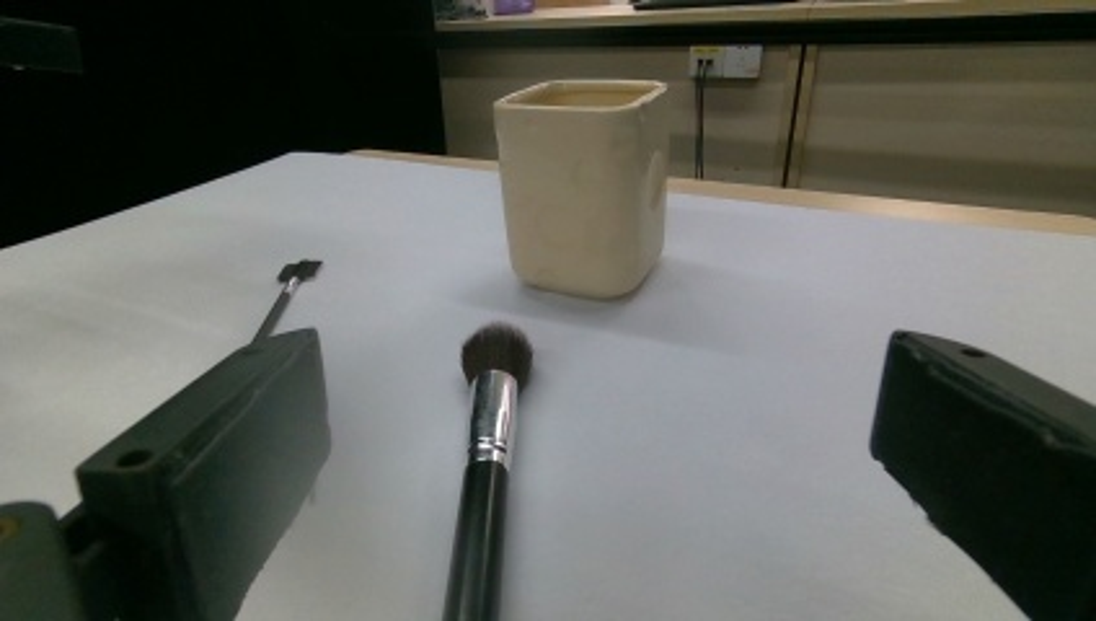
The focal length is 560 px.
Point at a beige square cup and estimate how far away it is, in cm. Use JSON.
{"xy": [580, 128], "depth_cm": 27.4}
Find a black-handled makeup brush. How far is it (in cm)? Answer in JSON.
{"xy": [497, 355], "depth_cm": 24.8}
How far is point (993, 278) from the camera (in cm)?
31.4
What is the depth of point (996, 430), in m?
0.066
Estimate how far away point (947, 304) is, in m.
0.296
